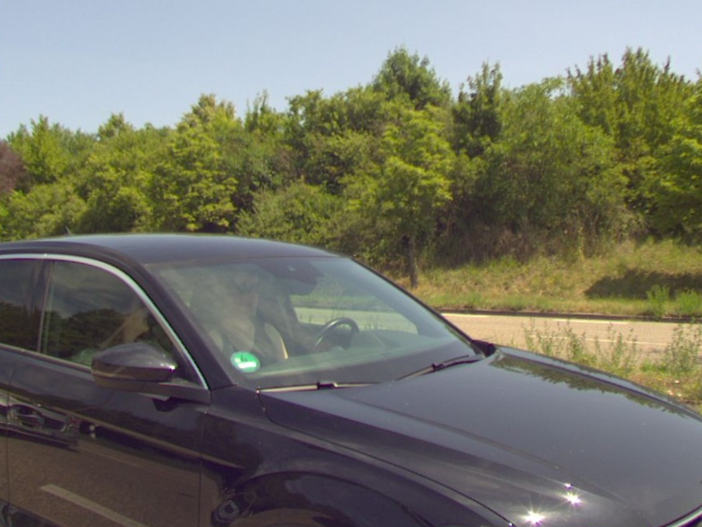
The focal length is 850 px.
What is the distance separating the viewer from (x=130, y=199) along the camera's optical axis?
3639 cm

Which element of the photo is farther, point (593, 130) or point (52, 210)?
point (52, 210)

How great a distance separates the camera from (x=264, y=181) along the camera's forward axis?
35.5m

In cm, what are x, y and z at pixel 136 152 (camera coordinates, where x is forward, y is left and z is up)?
(3905, 1009, 510)

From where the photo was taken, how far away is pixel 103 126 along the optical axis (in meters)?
57.3

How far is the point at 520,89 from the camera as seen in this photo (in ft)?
100

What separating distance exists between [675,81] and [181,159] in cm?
1898

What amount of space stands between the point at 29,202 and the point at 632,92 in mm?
28804

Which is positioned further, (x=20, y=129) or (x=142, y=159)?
(x=20, y=129)

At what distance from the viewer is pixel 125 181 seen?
124 ft

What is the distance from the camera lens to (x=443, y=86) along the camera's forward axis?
131 feet

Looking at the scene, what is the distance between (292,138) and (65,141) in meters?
24.1

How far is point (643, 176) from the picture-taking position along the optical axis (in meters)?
30.2

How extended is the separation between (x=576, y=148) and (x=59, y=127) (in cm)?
3878

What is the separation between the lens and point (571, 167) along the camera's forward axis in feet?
96.4

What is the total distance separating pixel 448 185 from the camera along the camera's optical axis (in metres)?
28.3

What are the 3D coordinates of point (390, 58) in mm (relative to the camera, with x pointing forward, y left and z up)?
(40974, -1847, 9655)

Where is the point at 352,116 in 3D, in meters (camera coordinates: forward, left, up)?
(35.62, -0.02, 6.02)

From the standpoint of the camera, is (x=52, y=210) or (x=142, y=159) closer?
(x=142, y=159)

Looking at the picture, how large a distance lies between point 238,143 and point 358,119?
17.0ft

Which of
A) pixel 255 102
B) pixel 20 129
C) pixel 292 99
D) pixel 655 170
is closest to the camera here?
pixel 655 170

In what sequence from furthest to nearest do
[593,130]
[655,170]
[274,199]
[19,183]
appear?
[19,183]
[274,199]
[655,170]
[593,130]

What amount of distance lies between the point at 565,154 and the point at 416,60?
12308 millimetres
